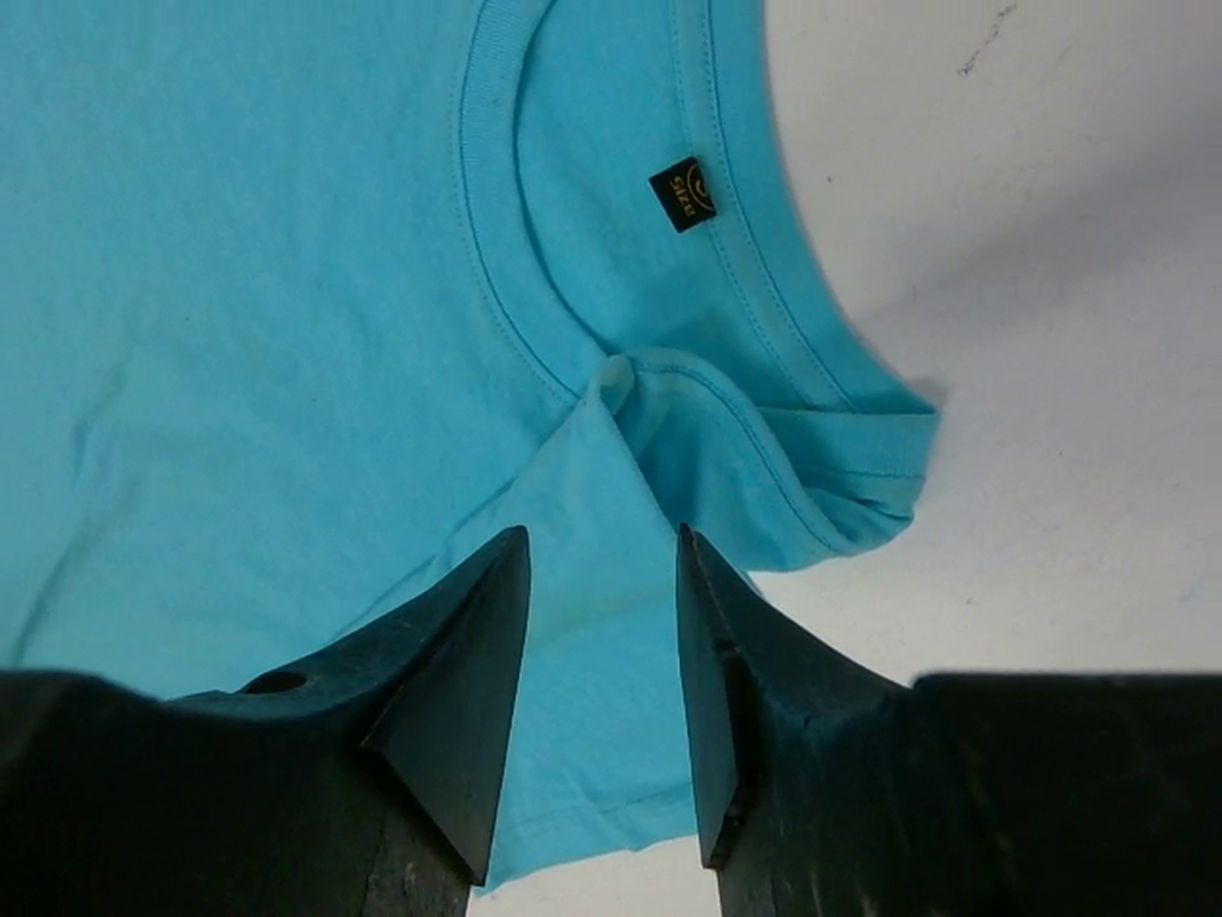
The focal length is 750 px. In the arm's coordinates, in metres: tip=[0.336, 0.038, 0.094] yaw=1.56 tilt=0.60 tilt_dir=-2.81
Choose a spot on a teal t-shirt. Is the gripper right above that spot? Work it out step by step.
Teal t-shirt: at (358, 304)
Where the gripper would land: (662, 451)
Error right in the image ≈ -0.097 m
Error up in the image ≈ 0.037 m
Image right, in the arm's axes = (cos(yaw), sin(yaw)) = (cos(1.56), sin(1.56)) = (0.011, 1.000)
Image up, in the arm's axes = (-sin(yaw), cos(yaw)) = (-1.000, 0.011)
Move = error right · image right + error up · image up = -0.097 · (0.011, 1.000) + 0.037 · (-1.000, 0.011) = (-0.038, -0.097) m
Goal = tip + move = (0.336, 0.038) + (-0.038, -0.097) = (0.298, -0.059) m
Length of the move = √((-0.038)² + (-0.097)²) = 0.104 m
Lined up (within 0.02 m)? 0.104 ≥ 0.02, so no
